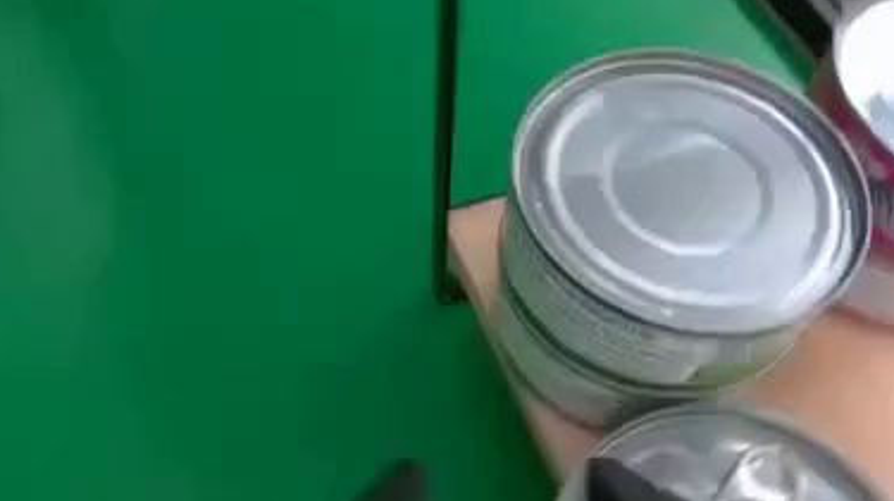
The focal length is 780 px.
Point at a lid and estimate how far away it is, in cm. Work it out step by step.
Pixel: (692, 194)
Endpoints: (515, 147), (867, 241)
Size in the image = √((867 - 515)² + (241 - 147)²) = 364 px
True size ≈ 8.4 cm
Distance from the camera = focal length × true size / size in the image = 780 × 8.4 / 364 = 18.0 cm
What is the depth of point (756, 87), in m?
0.196
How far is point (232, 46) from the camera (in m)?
0.346
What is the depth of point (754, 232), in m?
0.177
